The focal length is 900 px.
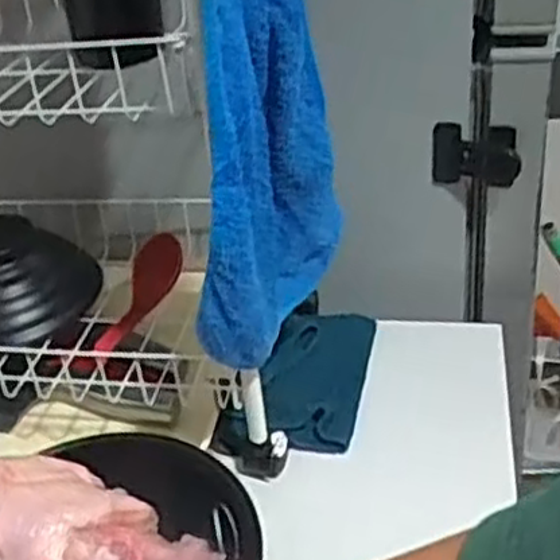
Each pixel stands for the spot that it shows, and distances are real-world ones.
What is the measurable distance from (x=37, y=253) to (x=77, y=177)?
7.8cm

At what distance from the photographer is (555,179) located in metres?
1.101

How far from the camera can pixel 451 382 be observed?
2.716ft

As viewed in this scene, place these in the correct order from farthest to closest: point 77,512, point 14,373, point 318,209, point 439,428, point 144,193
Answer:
point 439,428 > point 144,193 > point 14,373 > point 318,209 > point 77,512

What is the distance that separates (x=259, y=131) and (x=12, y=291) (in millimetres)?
294

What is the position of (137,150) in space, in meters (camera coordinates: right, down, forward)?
(-0.117, -0.107, 0.725)

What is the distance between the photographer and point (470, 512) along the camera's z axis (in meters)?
0.909

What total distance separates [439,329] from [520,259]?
103mm

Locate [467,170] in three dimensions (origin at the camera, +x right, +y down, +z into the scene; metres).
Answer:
(0.151, -0.089, 0.726)

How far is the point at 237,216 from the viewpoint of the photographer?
1.631 ft

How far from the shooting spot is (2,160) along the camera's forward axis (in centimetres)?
78.8

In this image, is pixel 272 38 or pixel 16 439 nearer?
pixel 272 38

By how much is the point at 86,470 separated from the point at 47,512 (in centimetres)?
5.3

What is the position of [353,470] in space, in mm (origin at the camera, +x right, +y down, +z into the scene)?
(71, 185, 901)

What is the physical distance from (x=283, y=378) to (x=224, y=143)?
278 mm

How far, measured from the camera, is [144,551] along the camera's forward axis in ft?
1.737

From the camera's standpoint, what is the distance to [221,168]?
484 millimetres

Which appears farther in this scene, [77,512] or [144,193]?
[144,193]

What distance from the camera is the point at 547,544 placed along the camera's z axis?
257 mm

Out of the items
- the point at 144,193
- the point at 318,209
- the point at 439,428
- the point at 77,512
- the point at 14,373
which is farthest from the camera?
the point at 439,428

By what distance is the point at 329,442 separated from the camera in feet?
2.204

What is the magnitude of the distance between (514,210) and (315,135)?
262 mm

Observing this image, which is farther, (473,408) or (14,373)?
(473,408)
